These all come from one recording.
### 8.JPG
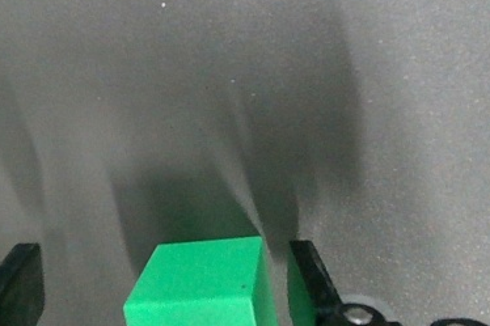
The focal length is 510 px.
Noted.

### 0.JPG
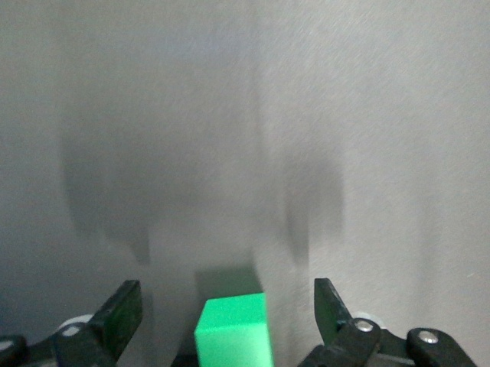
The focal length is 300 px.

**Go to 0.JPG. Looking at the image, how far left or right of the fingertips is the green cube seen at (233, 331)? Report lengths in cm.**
0.4 cm to the right

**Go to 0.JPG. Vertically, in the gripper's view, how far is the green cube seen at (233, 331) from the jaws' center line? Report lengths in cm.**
0.3 cm down

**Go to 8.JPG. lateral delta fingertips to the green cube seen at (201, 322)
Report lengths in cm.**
1.1 cm to the right

